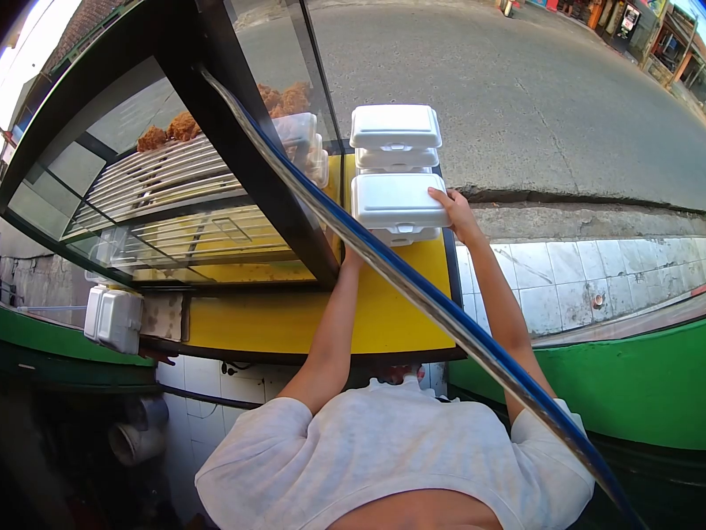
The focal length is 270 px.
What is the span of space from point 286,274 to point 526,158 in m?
1.95

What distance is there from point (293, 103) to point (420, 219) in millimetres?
300

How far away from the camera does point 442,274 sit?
1.910ft

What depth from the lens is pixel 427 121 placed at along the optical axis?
0.49 meters

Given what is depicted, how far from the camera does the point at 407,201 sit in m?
0.48

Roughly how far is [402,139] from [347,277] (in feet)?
0.96

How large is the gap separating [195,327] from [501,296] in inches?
27.94

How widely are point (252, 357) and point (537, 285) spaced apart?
1.55 meters

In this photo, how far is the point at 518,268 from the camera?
55.80 inches

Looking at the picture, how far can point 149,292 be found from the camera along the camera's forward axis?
2.089 ft

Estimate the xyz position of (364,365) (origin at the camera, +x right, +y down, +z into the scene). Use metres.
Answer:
(0.030, 0.279, 0.718)

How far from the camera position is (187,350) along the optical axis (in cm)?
61.6

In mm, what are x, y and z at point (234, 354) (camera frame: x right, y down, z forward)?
(-328, 247, 672)

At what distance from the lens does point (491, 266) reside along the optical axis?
1.378 ft

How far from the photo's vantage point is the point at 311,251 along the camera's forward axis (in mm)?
418

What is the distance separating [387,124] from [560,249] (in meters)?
1.57

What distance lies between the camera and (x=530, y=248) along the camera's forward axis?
1442mm

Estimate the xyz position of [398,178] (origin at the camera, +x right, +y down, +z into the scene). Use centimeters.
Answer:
(8.6, -16.6, 50.2)
